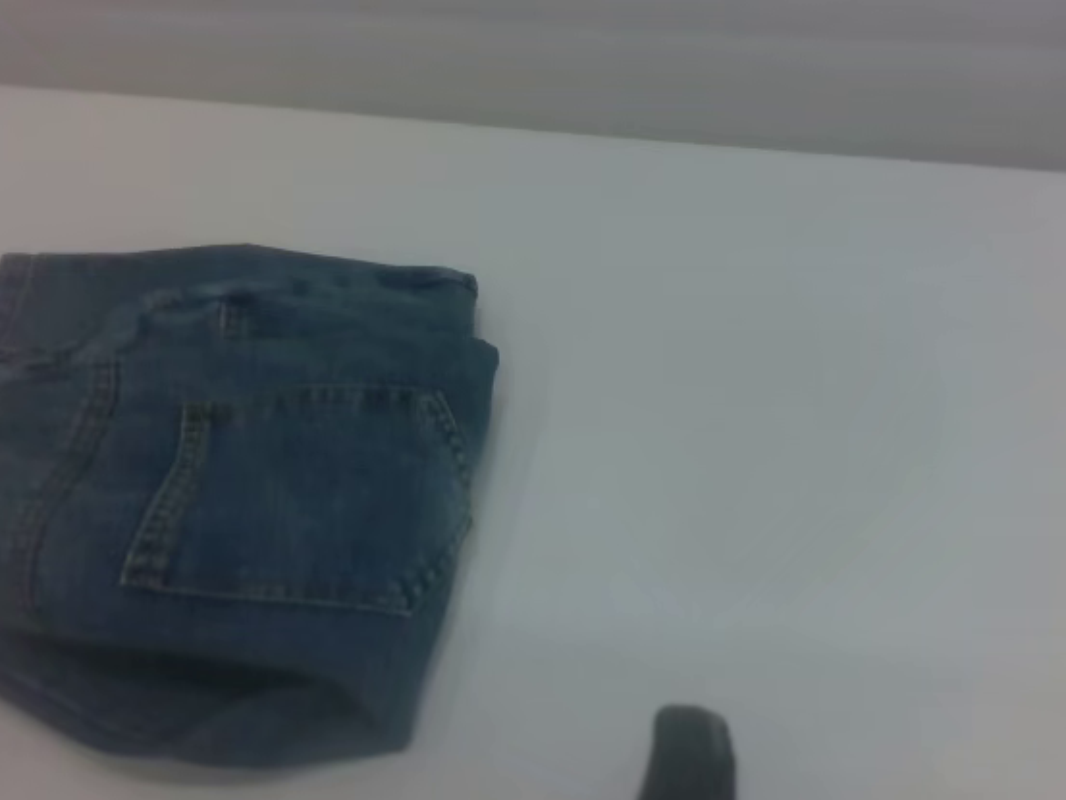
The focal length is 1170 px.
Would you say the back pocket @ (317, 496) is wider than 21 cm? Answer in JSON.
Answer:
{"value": false}
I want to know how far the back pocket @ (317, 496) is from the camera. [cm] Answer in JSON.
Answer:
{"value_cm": 50.3}
